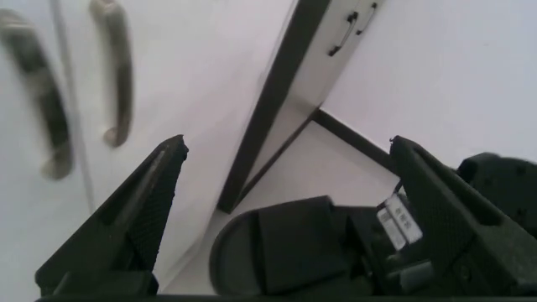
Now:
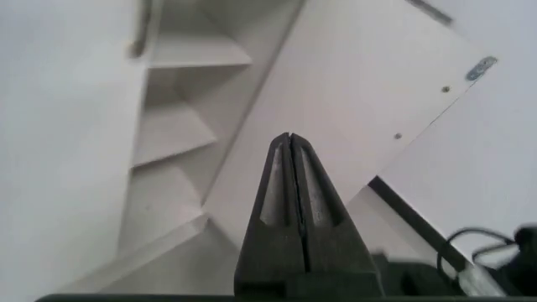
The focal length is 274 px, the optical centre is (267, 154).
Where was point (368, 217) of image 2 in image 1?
[362, 183]
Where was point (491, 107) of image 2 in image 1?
[473, 47]
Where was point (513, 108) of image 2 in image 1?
[496, 44]
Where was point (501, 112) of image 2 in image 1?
[483, 51]
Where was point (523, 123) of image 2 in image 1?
[507, 59]
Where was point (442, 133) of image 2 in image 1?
[425, 83]
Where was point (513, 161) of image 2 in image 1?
[499, 99]
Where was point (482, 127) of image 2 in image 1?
[465, 70]
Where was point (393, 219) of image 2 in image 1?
[385, 178]
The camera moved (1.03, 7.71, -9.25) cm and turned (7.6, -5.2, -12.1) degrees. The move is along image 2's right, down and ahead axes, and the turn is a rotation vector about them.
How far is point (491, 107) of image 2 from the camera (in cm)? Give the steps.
Match in image 1: (473, 47)
Lens distortion: small
Corrected for the turn = (473, 47) rotated by (-7.6, 5.2, 12.1) degrees = (522, 130)
Parallax in x = 522 − 491 = 31 px
Pixels from centre = 522 − 267 = 255 px
Depth = (focal length × move right − pixels from centre × move ahead) ÷ parallax = (274 × 1.03 − 255 × (-9.25)) ÷ 31 = (282.22 − (-2358.75)) ÷ 31 = 2640.97 ÷ 31 = 85.2 cm
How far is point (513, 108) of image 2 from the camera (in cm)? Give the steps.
Match in image 1: (496, 44)
Lens distortion: small
Corrected for the turn = (496, 44) rotated by (-7.6, 5.2, 12.1) degrees = (549, 131)
Parallax in x = 549 − 513 = 36 px
Pixels from centre = 549 − 267 = 282 px
Depth = (focal length × move right − pixels from centre × move ahead) ÷ parallax = (274 × 1.03 − 282 × (-9.25)) ÷ 36 = (282.22 − (-2608.5)) ÷ 36 = 2890.72 ÷ 36 = 80.3 cm
